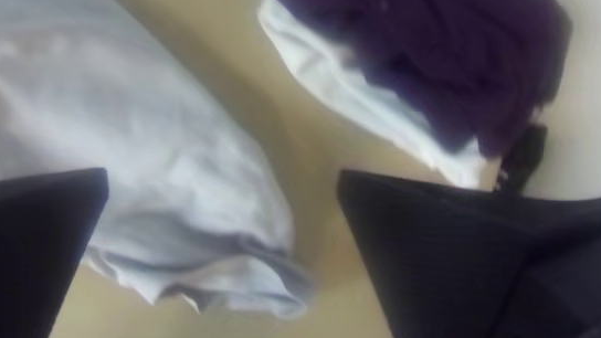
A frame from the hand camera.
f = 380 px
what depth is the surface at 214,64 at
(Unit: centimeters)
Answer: 27.4 cm
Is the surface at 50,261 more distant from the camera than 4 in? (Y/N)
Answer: N
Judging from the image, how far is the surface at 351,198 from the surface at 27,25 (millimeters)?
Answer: 218 mm
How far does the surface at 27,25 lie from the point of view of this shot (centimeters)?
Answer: 17.9 cm
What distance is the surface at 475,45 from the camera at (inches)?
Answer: 10.5 in
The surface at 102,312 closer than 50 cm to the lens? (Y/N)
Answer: Y
